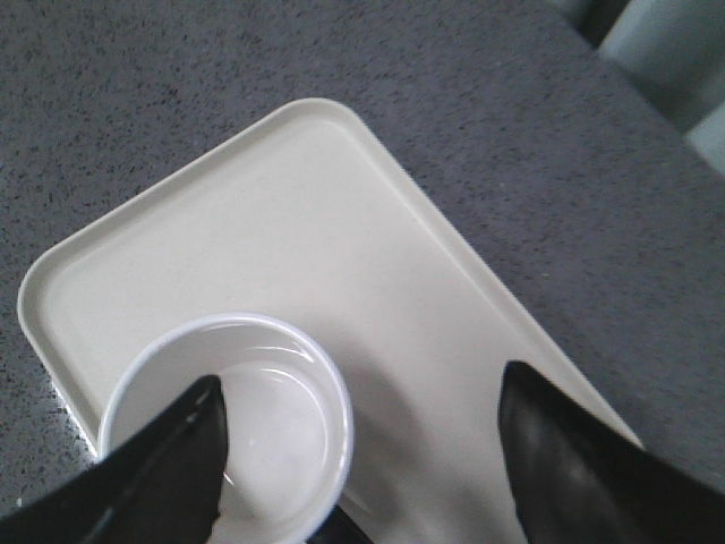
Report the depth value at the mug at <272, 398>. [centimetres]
approximately 29.7 centimetres
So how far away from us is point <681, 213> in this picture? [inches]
approximately 13.6 inches
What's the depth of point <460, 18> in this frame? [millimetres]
approximately 385 millimetres
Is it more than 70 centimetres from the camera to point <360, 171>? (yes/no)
no
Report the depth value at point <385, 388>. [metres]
approximately 0.301 metres
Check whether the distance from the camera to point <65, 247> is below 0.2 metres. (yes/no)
no
